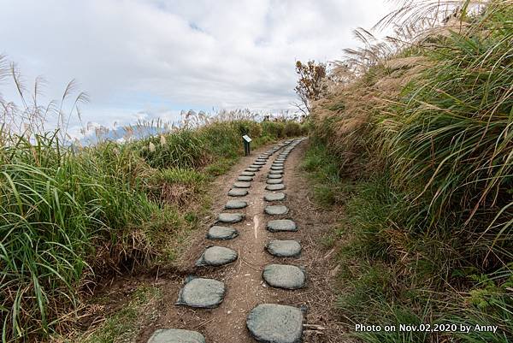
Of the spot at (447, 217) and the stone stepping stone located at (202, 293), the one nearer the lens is the spot at (447, 217).
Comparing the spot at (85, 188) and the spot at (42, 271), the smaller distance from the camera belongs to the spot at (42, 271).
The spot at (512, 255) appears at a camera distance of 1.6 m.
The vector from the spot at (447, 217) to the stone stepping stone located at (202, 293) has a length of 1.9 m.
